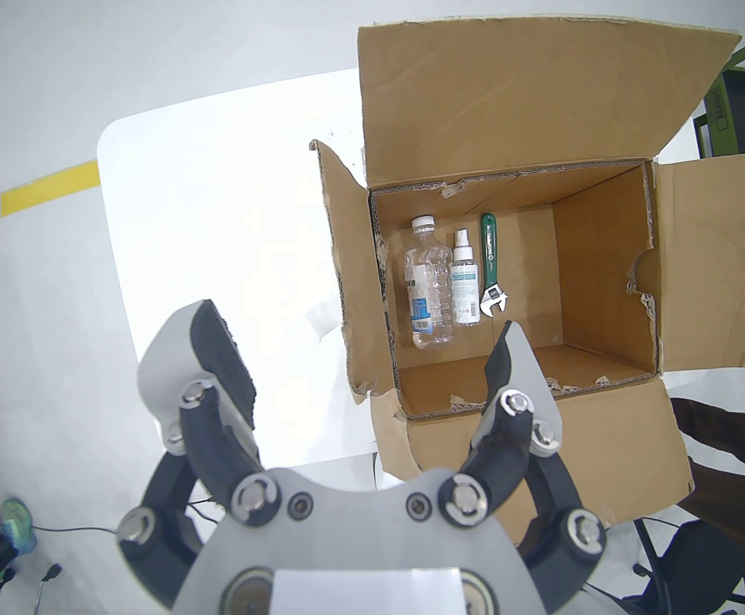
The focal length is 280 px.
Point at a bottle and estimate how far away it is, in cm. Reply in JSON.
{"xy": [428, 261], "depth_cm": 38.3}
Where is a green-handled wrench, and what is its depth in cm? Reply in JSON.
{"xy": [492, 293], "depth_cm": 43.2}
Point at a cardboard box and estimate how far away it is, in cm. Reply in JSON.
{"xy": [542, 122], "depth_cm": 21.9}
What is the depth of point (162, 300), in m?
0.425
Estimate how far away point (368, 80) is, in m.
0.174
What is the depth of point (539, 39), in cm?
15.9
